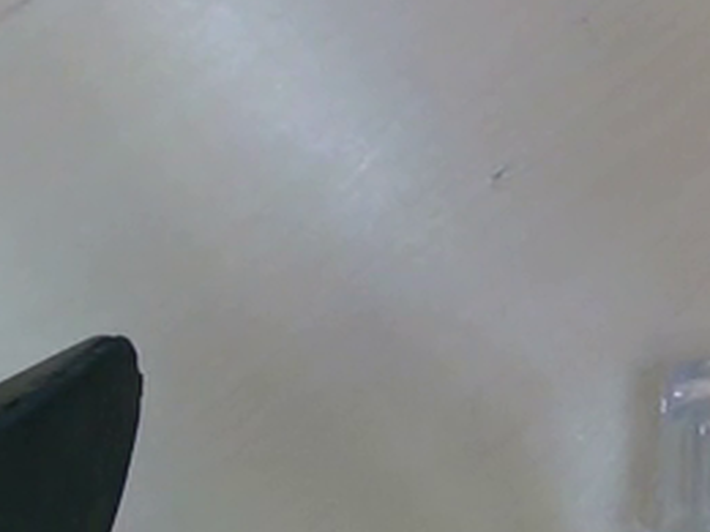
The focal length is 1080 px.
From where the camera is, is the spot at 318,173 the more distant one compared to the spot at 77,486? yep
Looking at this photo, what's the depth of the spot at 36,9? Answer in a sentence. I'd estimate 351mm.
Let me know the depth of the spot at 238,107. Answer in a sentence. It's roughly 339mm from the lens.
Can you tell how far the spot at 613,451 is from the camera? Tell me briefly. Depth: 311mm.
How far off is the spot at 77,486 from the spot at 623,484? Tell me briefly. 213mm or so.
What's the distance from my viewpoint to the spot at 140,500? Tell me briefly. Somewhere near 324mm.
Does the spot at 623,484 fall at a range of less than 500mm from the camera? yep
